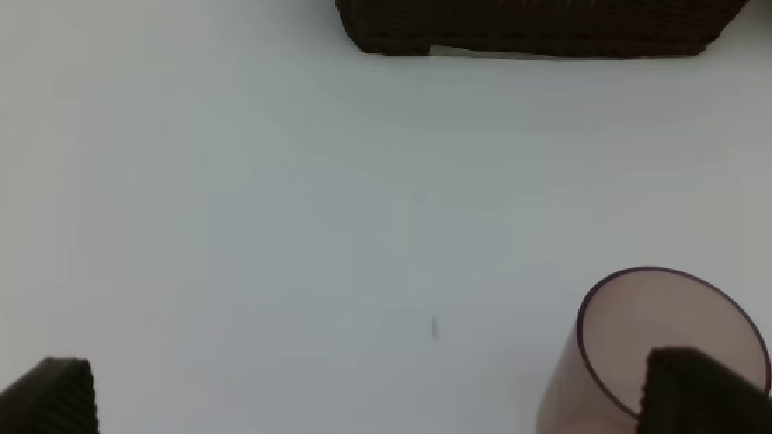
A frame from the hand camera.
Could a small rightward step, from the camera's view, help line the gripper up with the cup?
yes

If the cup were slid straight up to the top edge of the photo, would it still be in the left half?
no

